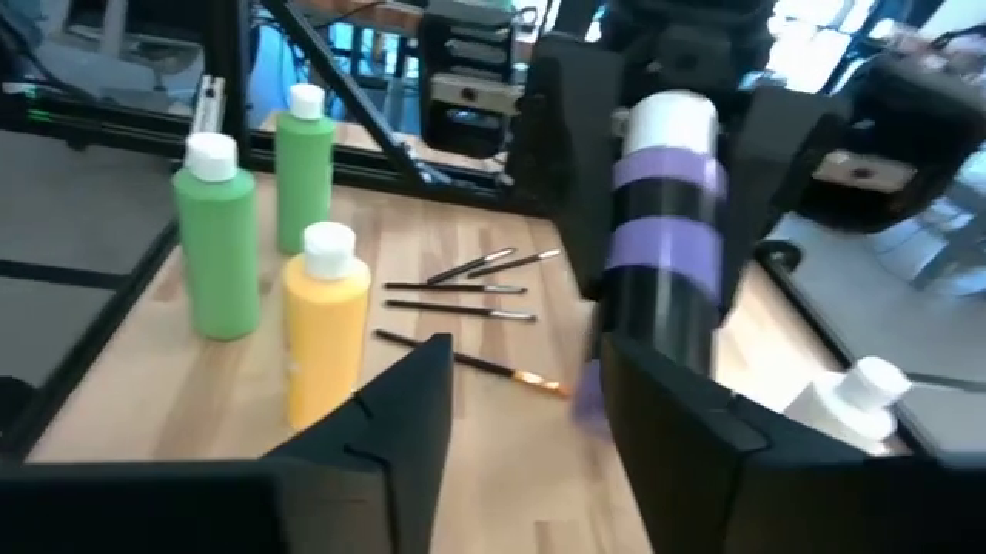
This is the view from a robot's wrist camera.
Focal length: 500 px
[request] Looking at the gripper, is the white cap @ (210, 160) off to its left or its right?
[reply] left
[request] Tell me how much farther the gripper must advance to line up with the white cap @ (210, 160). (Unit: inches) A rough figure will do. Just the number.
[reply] 9
